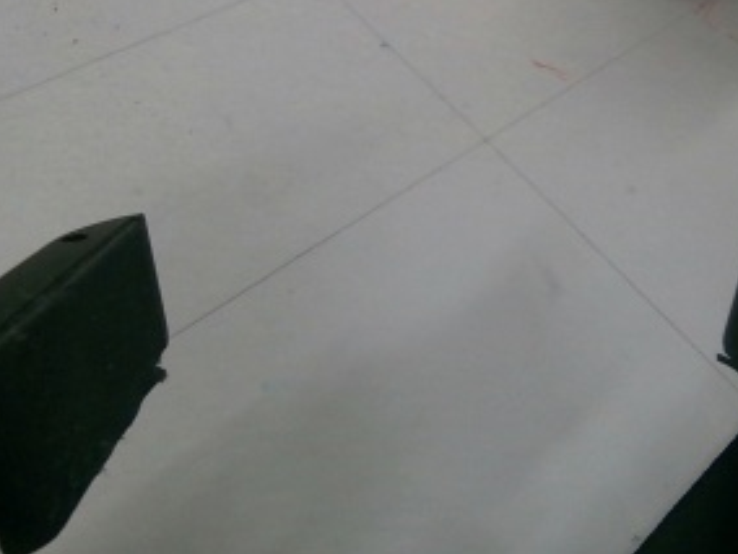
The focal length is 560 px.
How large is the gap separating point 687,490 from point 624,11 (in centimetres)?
16.9

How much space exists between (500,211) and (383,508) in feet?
0.284

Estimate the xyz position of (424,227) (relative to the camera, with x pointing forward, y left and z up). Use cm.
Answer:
(15.7, -1.6, 1.4)

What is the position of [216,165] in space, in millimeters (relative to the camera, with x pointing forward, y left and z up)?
(163, 43, 32)

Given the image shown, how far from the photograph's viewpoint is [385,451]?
0.129 metres

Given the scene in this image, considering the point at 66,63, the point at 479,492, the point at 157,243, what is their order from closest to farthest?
1. the point at 479,492
2. the point at 157,243
3. the point at 66,63

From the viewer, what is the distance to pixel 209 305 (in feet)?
0.471

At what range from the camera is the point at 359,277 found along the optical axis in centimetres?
14.9

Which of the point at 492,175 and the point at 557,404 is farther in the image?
the point at 492,175

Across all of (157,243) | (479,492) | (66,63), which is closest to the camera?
(479,492)

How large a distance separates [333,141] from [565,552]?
125 mm

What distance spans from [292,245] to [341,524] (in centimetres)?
7.1

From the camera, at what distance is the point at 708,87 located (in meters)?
0.188

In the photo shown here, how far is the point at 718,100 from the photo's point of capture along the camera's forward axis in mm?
186

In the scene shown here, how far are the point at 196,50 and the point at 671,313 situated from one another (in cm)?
16.4

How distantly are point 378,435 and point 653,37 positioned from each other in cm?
17.4

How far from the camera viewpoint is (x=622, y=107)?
18.1 centimetres

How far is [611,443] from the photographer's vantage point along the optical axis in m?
0.133

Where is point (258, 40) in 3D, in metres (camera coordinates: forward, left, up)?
(0.187, 0.036, 0.077)

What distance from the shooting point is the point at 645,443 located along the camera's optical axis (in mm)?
133

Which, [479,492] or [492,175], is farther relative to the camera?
[492,175]

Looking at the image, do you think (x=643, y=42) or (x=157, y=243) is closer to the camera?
(x=157, y=243)

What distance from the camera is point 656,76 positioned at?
0.619 ft
